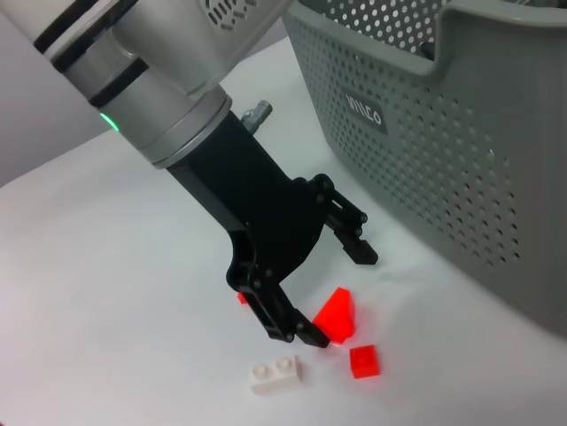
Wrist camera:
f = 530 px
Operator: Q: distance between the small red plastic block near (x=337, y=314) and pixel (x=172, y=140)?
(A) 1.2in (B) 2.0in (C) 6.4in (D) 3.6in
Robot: C
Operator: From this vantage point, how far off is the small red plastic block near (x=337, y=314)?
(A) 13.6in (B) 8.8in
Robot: A
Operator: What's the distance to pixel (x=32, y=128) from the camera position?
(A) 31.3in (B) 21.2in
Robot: A
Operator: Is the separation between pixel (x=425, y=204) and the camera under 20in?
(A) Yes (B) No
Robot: A
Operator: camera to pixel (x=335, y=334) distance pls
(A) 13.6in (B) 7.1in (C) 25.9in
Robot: A
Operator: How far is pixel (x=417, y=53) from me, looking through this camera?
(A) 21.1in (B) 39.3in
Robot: A
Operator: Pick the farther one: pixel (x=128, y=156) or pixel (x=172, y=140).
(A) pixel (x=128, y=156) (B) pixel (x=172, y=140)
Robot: A
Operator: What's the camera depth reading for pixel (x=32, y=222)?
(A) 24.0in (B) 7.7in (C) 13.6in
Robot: A
